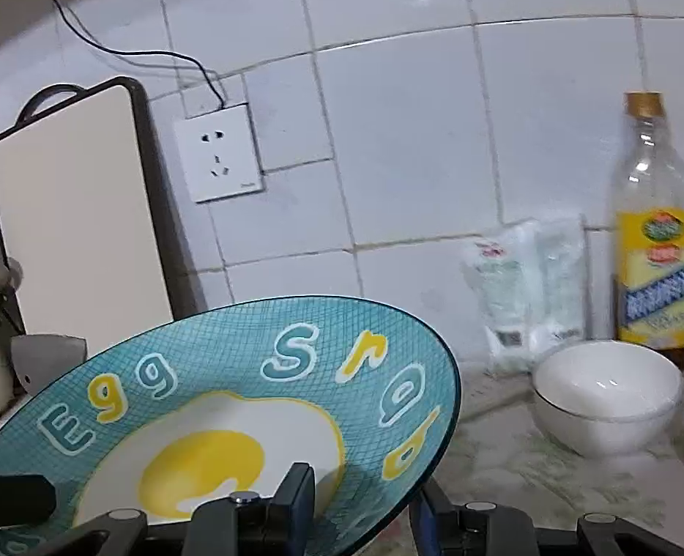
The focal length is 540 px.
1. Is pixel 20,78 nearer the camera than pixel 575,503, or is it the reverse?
That would be pixel 575,503.
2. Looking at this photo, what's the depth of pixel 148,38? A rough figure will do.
Around 53 centimeters.
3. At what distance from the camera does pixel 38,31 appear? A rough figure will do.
Close to 55 centimeters.
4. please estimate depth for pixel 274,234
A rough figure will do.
The depth is 58 centimeters.
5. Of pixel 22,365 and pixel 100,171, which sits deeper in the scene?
Pixel 22,365.
